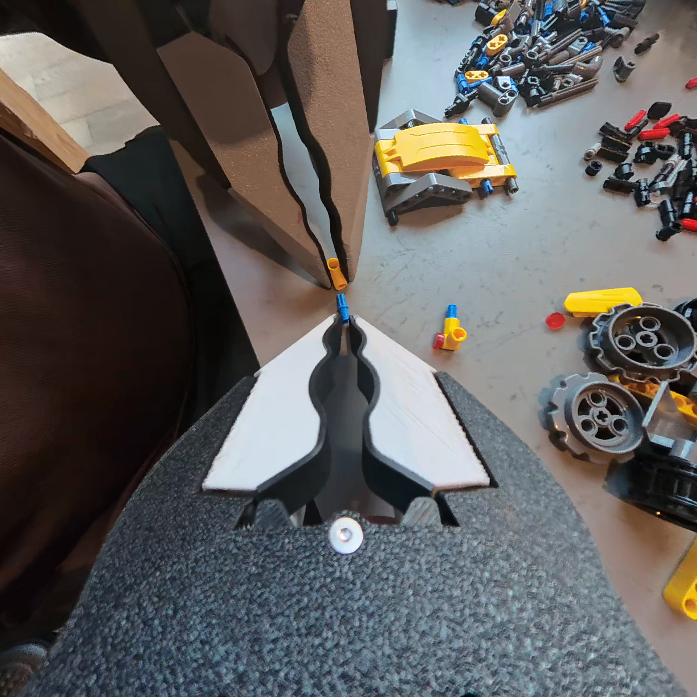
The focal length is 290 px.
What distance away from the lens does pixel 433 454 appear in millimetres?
71

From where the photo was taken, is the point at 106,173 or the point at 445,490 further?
the point at 106,173

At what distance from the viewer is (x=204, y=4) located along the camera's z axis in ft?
0.289

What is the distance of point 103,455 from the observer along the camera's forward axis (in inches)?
6.77

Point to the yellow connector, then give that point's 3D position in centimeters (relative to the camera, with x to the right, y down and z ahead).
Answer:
(336, 273), at (-0.6, -4.0, 15.4)

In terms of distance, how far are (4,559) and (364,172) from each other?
251 mm

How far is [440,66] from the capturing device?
0.204 m

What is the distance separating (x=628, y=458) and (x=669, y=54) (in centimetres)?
28.1

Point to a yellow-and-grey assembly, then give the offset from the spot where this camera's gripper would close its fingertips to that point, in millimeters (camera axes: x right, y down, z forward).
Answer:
[441, 162], offset (52, -89, 9)

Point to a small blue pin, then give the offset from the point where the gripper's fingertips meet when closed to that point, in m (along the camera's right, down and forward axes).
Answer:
(342,306), offset (-0.003, -0.007, -0.003)

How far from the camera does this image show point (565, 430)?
0.129m

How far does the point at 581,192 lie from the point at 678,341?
3.91 inches

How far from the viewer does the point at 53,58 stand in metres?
1.218

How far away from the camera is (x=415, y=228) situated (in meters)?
0.170

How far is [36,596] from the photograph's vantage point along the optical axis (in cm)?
19.3

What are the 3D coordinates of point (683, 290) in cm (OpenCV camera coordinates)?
(17.9, -3.1, 15.6)

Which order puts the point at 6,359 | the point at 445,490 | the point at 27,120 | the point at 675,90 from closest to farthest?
the point at 445,490 < the point at 6,359 < the point at 675,90 < the point at 27,120

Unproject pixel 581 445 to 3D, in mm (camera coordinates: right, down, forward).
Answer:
(102, 42, 128)

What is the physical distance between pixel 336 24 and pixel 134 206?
0.287m

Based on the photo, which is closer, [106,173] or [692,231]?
[692,231]
